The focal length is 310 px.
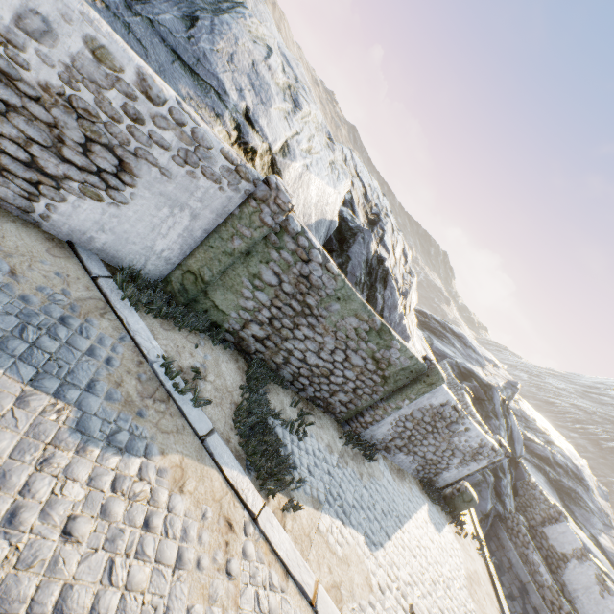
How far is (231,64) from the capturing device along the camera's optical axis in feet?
20.0

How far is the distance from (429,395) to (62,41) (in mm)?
10045

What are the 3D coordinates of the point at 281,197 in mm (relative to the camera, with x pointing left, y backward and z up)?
(445, -5379, 1925)

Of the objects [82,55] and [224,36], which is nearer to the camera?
[82,55]

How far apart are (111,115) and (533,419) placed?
37.7 meters

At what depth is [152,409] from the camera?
4.43m

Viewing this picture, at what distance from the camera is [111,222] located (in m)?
5.09

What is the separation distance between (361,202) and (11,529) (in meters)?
14.7

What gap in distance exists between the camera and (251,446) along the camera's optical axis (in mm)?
5344

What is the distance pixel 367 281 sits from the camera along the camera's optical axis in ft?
33.2

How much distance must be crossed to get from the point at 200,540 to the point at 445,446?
916 cm

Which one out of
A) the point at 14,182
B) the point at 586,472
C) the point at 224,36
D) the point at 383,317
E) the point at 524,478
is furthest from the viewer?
the point at 586,472

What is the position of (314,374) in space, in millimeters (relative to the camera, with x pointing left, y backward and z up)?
(-184, -7871, -1734)

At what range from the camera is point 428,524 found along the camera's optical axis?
966cm

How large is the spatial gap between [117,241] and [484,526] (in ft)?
74.5

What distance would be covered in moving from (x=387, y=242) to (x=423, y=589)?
1254 cm

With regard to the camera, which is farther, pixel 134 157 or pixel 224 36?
pixel 224 36

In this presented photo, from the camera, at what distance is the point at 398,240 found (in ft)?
57.7

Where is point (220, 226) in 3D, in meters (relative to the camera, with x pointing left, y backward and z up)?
(1.59, -5.61, 1.46)

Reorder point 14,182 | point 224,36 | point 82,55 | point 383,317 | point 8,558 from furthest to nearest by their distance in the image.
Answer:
point 383,317, point 224,36, point 14,182, point 82,55, point 8,558

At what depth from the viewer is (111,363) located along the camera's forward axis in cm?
437

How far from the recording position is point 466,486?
38.4 ft

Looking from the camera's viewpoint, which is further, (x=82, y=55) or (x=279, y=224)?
(x=279, y=224)
